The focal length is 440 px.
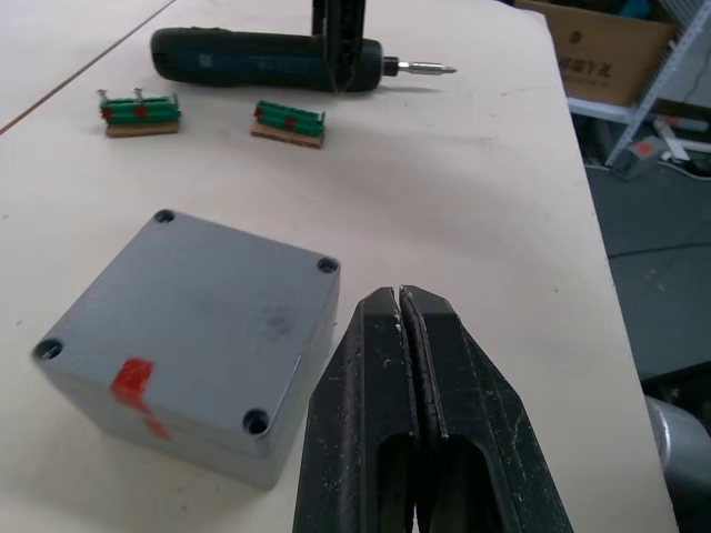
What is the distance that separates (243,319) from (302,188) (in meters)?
0.148

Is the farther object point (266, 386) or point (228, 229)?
point (228, 229)

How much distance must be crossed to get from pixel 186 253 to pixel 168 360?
0.044 meters

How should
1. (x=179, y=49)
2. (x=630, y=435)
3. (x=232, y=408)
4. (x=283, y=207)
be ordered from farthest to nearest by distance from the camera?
1. (x=179, y=49)
2. (x=283, y=207)
3. (x=630, y=435)
4. (x=232, y=408)

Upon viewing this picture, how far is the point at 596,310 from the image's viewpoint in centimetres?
23.8

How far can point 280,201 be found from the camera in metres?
0.266

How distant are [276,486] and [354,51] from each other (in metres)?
0.282

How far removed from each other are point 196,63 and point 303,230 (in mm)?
168

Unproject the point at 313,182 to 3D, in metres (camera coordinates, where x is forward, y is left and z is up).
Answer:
(0.282, 0.027, 0.054)

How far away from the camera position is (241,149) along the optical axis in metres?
0.295

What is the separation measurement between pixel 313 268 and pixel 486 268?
0.409ft

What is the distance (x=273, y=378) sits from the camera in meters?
0.133

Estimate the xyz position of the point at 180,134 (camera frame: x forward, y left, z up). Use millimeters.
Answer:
(296, 119, 90)

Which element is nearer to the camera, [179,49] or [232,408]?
[232,408]

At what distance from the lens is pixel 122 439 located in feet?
0.545

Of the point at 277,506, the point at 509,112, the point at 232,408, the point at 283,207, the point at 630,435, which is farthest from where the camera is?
the point at 509,112

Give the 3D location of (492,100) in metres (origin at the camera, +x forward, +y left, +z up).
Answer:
(0.382, -0.121, 0.146)

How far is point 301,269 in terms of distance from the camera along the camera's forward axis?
162 mm

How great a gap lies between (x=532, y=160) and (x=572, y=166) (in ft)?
0.105

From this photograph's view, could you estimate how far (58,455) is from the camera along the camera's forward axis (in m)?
0.160

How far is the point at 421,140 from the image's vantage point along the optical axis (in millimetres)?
328

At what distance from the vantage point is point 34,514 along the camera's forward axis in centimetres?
14.8

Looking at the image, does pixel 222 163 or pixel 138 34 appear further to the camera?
pixel 138 34
